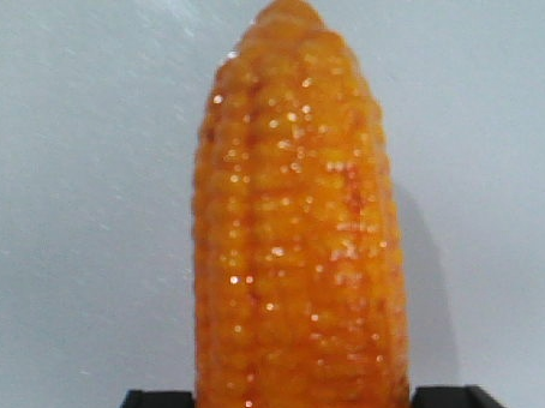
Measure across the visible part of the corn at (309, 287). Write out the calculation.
Real size ≈ 3.5 cm
Endpoints: (195, 288), (404, 287)
Apparent size = sqrt((404 - 195)^2 + (288 - 287)^2) = 209 px
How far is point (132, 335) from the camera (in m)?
0.160
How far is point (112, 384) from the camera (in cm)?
16.1
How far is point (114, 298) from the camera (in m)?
0.159
